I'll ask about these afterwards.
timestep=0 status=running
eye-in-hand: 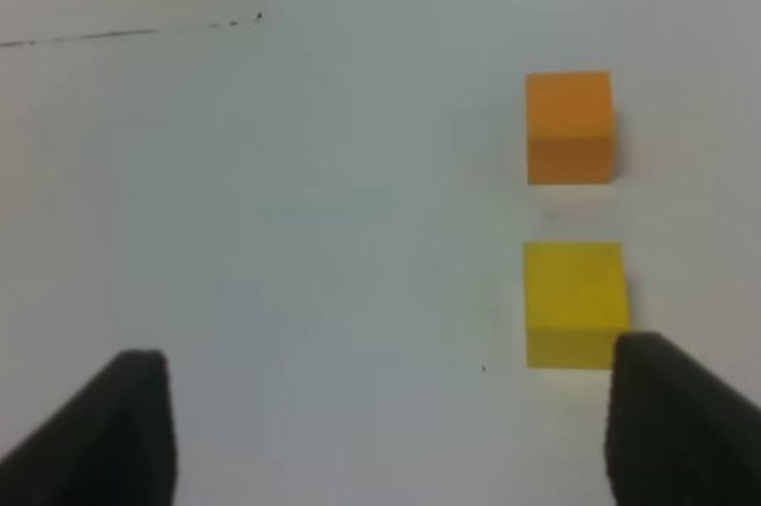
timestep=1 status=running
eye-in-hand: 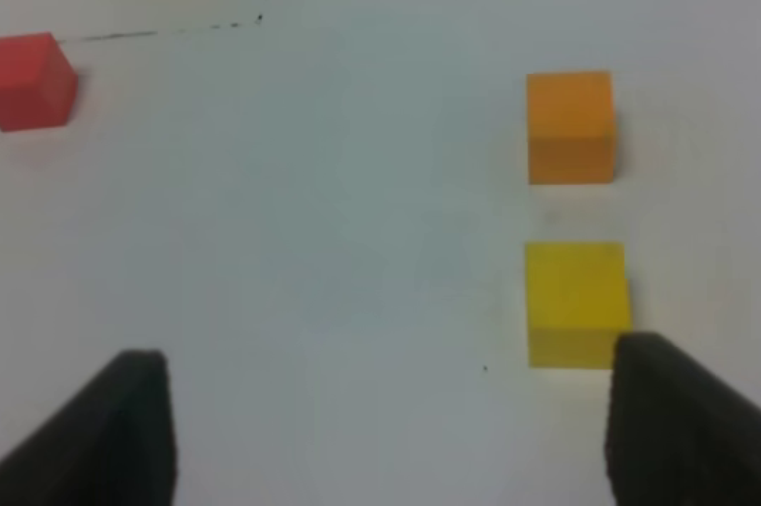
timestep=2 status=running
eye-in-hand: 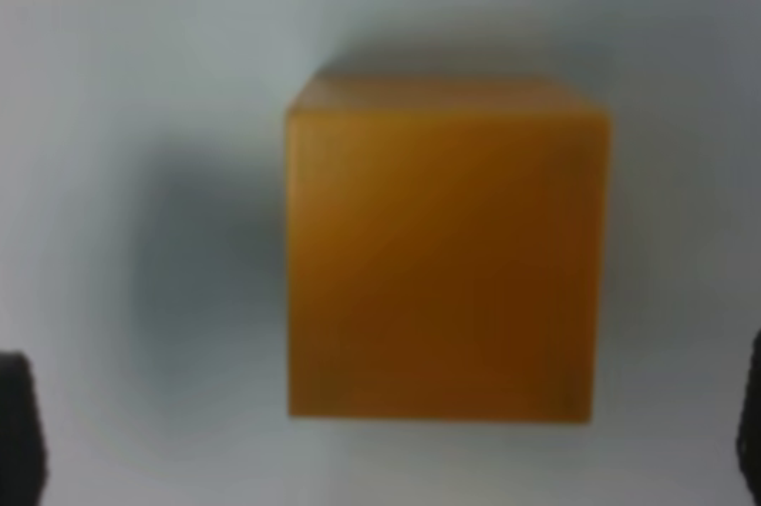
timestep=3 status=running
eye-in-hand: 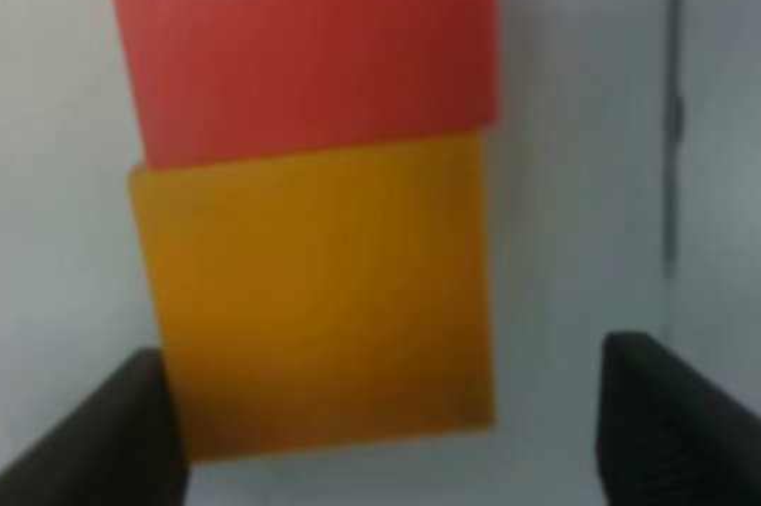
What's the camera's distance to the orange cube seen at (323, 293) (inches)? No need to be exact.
4
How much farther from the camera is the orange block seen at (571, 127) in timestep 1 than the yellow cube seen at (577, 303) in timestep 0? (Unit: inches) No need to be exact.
2
